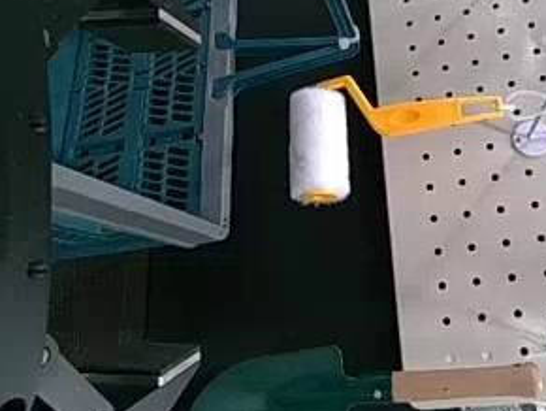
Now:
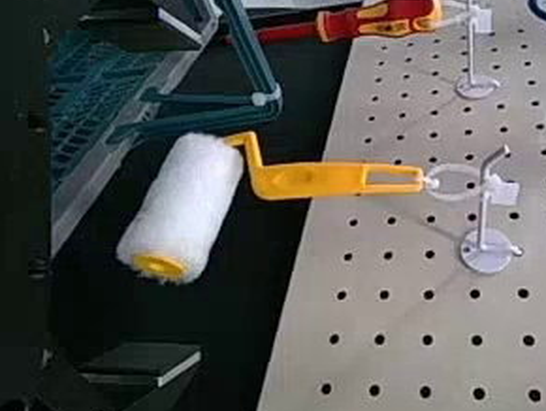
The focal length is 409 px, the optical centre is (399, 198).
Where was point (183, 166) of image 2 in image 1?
[314, 120]
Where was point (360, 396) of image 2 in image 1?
[463, 252]
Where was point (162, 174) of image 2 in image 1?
[299, 128]
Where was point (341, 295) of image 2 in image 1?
[429, 187]
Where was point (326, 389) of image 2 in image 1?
[438, 251]
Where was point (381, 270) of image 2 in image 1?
[455, 164]
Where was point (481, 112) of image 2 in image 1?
[508, 7]
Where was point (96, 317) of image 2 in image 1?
[232, 230]
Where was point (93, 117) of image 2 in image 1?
[180, 72]
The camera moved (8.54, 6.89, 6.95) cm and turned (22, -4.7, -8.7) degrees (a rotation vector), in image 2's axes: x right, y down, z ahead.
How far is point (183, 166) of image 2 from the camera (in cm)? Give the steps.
In image 1: (314, 120)
Lens distortion: small
Without the rotation = (314, 120) rotated by (-22, 4.7, 8.7) degrees = (350, 269)
Shift in x = 350 − 183 = 167 px
Pixels from centre = 350 − 399 = -49 px
Depth = (focal length × move right − pixels from centre × move ahead) / shift = (409 × 8.54 − (-49) × 6.95) / 167 = (3492.86 − (-340.55)) / 167 = 3833.41 / 167 = 23.0 cm
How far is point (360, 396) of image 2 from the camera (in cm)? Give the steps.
In image 1: (463, 252)
Lens distortion: small
Without the rotation = (463, 252) rotated by (-22, 4.7, 8.7) degrees = (486, 446)
Shift in x = 486 − 360 = 126 px
Pixels from centre = 486 − 399 = 87 px
Depth = (focal length × move right − pixels from centre × move ahead) / shift = (409 × 8.54 − 87 × 6.95) / 126 = (3492.86 − 604.65) / 126 = 2888.21 / 126 = 22.9 cm
